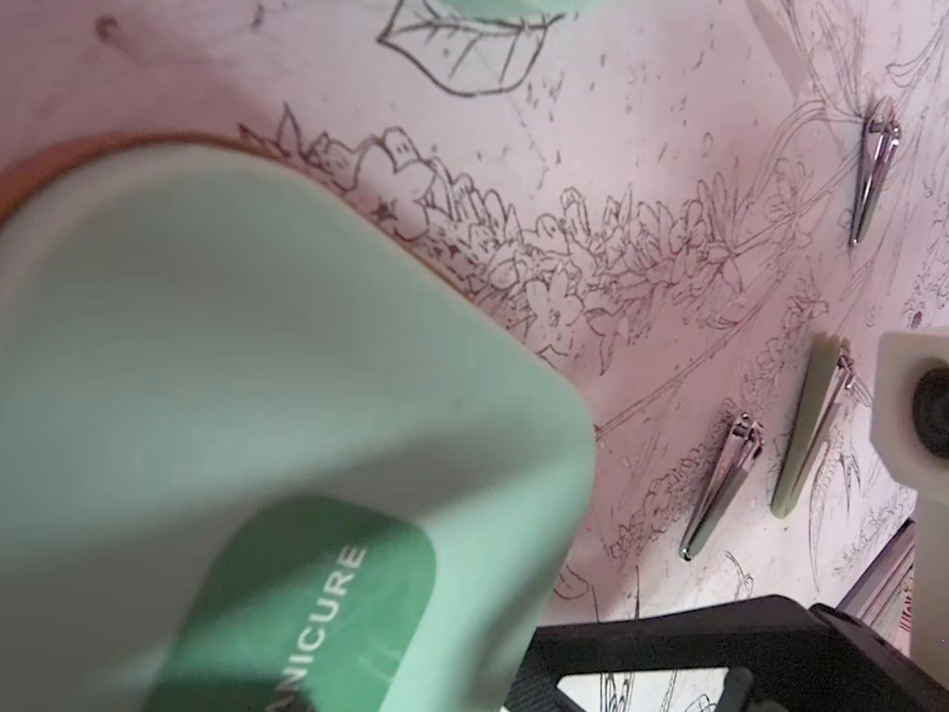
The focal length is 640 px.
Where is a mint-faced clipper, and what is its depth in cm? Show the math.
Pixel: (814, 431)
Endpoints: (796, 504), (841, 337)
Size in the image = sqrt((841 - 796)^2 + (504 - 337)^2) = 173 px
Real size: about 7.7 cm
Distance = focal length * real size / size in the image = 640 * 7.7 / 173 = 28.5 cm
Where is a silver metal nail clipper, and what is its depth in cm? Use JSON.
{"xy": [726, 486], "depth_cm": 23.6}
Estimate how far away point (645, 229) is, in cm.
17.0
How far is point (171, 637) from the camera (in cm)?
7.5
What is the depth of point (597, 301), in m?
0.161
